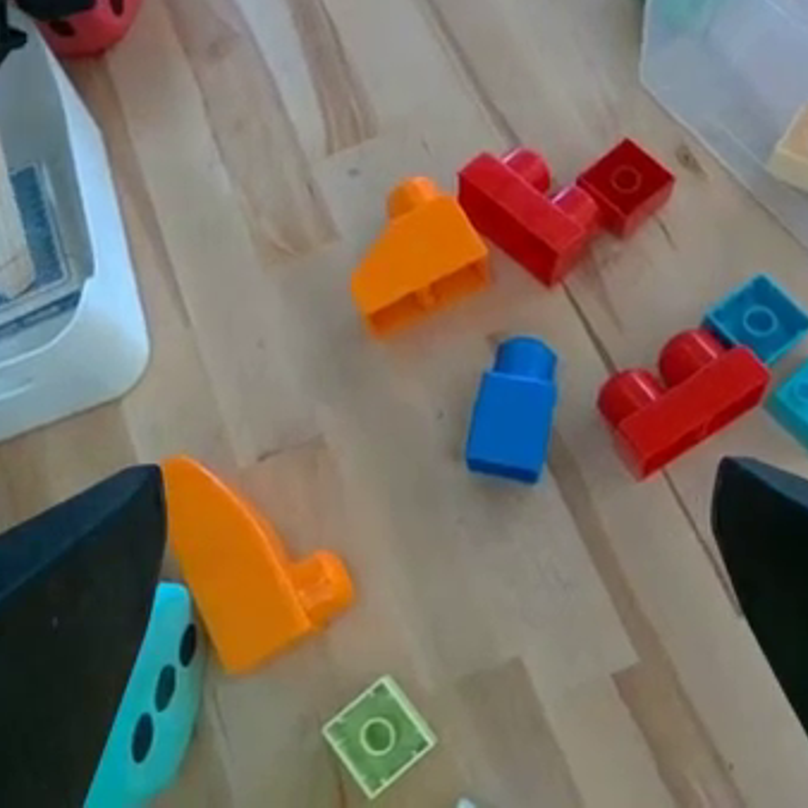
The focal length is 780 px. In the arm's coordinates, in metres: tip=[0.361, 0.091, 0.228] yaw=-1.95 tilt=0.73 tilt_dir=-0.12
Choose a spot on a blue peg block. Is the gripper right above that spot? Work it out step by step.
Blue peg block: at (503, 450)
Spot straight below the gripper: (534, 606)
Gap right in the image ≈ -0.008 m
Gap up in the image ≈ 0.059 m
Image right, in the arm's axes = (cos(yaw), sin(yaw)) = (cos(-1.95), sin(-1.95)) = (-0.370, -0.929)
Image up, in the arm's axes = (-sin(yaw), cos(yaw)) = (0.929, -0.370)
Move = gap right × image right + gap up × image up = -0.008 × (-0.370, -0.929) + 0.059 × (0.929, -0.370) = (0.058, -0.014) m
Target = tip + move = (0.361, 0.091) + (0.058, -0.014) = (0.419, 0.077) m
Distance to move = √(0.058² + (-0.014)²) = 0.060 m
Lined up (within 0.02 m)? 0.060 ≥ 0.02, so no
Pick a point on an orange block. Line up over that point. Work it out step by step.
Orange block: at (271, 596)
Spot straight below the gripper: (534, 606)
Gap right in the image ≈ -0.103 m
Gap up in the image ≈ 0.003 m
Image right, in the arm's axes = (cos(yaw), sin(yaw)) = (cos(-1.95), sin(-1.95)) = (-0.370, -0.929)
Image up, in the arm's axes = (-sin(yaw), cos(yaw)) = (0.929, -0.370)
Move = gap right × image right + gap up × image up = -0.103 × (-0.370, -0.929) + 0.003 × (0.929, -0.370) = (0.041, 0.095) m
Target = tip + move = (0.361, 0.091) + (0.041, 0.095) = (0.402, 0.186) m
Distance to move = √(0.041² + 0.095²) = 0.103 m
Lined up before the move (within 0.02 m)? 0.103 ≥ 0.02, so no
